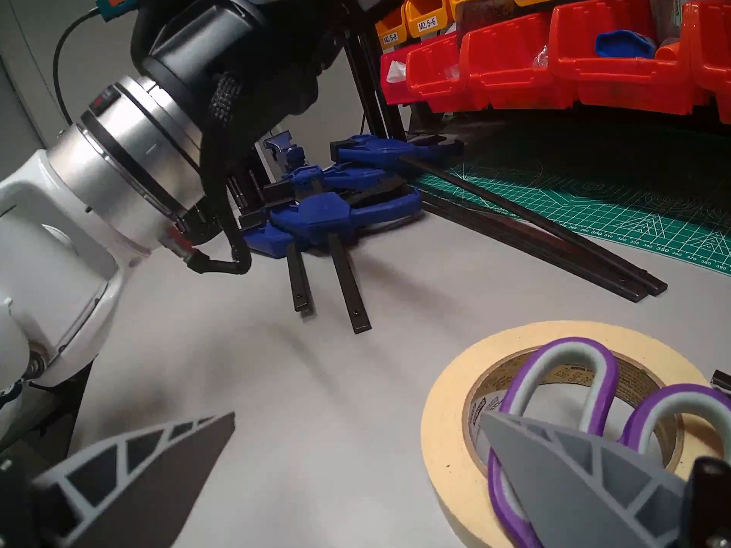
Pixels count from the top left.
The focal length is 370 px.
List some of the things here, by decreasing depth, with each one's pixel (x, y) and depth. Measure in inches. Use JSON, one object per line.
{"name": "yellow plastic bin", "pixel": [392, 30], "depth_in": 20.8}
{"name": "red plastic bin", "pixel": [399, 93], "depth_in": 18.1}
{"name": "red plastic bin", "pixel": [433, 74], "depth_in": 15.3}
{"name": "red plastic bin", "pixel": [496, 61], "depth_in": 12.4}

